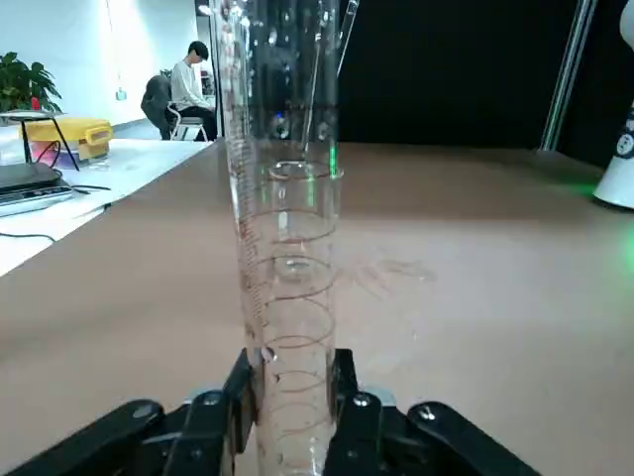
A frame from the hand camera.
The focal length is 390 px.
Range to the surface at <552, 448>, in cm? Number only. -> 25.6
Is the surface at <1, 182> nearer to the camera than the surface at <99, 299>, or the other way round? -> surface at <99, 299>
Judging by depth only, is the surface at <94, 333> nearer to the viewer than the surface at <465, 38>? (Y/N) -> Y
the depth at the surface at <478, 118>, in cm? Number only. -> 135.4
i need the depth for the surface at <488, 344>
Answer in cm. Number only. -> 35.5
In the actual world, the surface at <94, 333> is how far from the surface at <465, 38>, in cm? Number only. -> 136.7
